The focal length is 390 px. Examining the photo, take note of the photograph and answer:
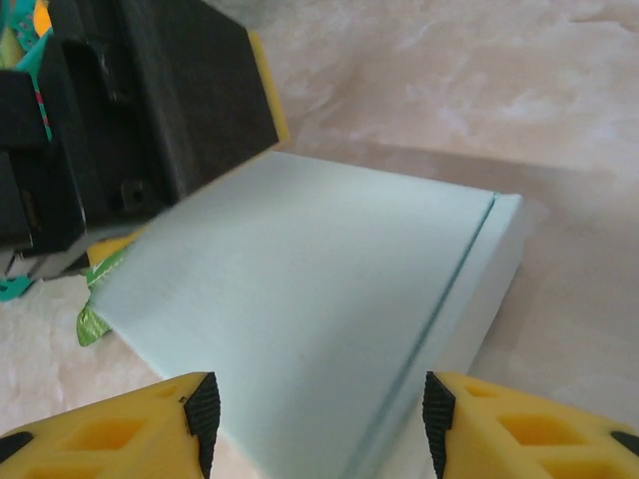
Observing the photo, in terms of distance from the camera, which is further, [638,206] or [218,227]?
[218,227]

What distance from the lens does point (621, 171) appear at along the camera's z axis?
141 mm

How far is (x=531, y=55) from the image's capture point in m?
0.182

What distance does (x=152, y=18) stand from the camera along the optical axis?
0.092 m

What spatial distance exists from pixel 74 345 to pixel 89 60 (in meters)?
0.235

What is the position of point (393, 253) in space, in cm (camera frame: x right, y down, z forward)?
(2.3, 0.3, 12.4)

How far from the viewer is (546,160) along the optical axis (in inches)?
6.18

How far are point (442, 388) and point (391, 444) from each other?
0.030 metres

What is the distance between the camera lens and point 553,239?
0.468 feet

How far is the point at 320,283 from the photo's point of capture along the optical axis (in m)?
0.133

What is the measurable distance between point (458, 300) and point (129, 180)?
90 millimetres

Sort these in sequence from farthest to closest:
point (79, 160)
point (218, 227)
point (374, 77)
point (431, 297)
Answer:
point (374, 77) → point (218, 227) → point (431, 297) → point (79, 160)

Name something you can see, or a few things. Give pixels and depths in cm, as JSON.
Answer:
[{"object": "box", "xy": [301, 300], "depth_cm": 13.4}]

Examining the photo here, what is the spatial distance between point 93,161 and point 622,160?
0.562ft

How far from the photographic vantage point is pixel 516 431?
0.232 feet

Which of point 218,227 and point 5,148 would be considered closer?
point 5,148

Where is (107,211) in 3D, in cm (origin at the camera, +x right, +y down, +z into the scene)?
(-4.6, -0.7, 8.5)

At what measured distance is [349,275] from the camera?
0.422 feet
